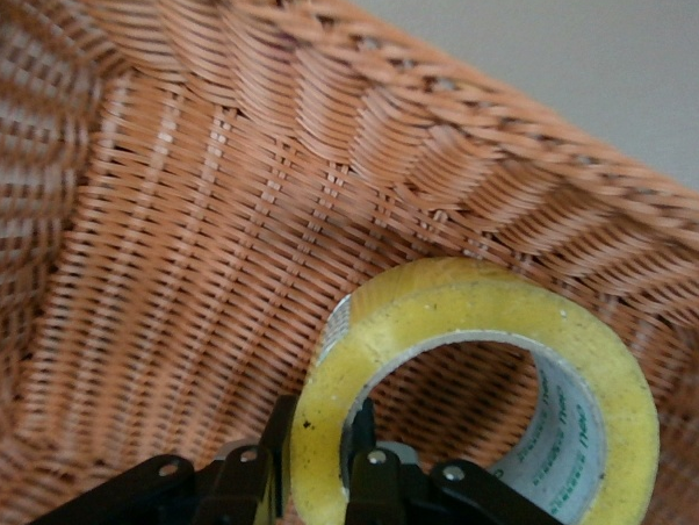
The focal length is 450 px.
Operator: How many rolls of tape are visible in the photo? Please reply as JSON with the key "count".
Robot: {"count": 1}
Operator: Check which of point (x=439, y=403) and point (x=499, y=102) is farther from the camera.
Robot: point (x=439, y=403)
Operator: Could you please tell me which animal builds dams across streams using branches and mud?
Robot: Beavers build dams across streams using branches and mud.
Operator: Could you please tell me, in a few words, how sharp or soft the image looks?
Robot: Slightly soft and grainy.
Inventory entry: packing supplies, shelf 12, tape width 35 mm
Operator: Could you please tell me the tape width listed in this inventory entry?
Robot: The listed tape width is 35 mm.
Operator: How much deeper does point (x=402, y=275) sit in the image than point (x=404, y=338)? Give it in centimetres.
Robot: 2.5
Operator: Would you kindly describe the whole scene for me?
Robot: A black gripper is at the bottom of the view, with its jaws on either side of the wall of a yellowish roll of tape. Around and behind it is a brown woven wicker basket, and a plain grey surface shows in the upper right corner.
